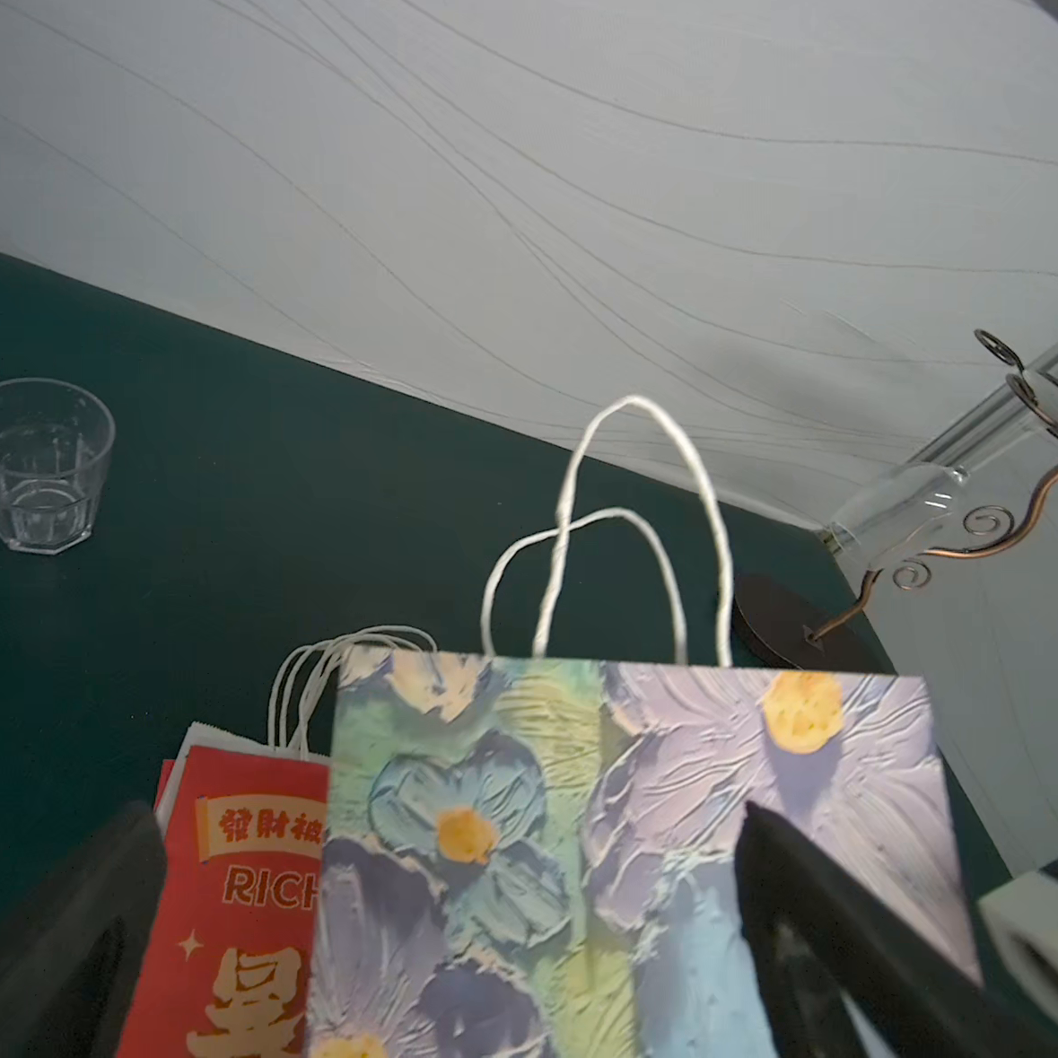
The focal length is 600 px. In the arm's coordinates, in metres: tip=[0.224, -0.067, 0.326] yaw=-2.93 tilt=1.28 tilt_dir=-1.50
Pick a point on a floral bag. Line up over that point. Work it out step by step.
Floral bag: pixel (529, 921)
Going straight down, the gripper lands at: (194, 1046)
Gap right in the image ~ 0.080 m
Gap up in the image ~ 0.017 m
Image right, in the arm's axes = (cos(yaw), sin(yaw)) = (cos(-2.93), sin(-2.93)) = (-0.978, -0.210)
Image up, in the arm's axes = (-sin(yaw), cos(yaw)) = (0.210, -0.978)
Move = gap right * image right + gap up * image up = 0.080 * (-0.978, -0.210) + 0.017 * (0.210, -0.978) = (-0.075, -0.033) m
Goal = tip + move = (0.224, -0.067) + (-0.075, -0.033) = (0.149, -0.100) m
Length of the move = sqrt((-0.075)**2 + (-0.033)**2) = 0.082 m
Already lined up (within 0.02 m)? 0.082 >= 0.02, so no
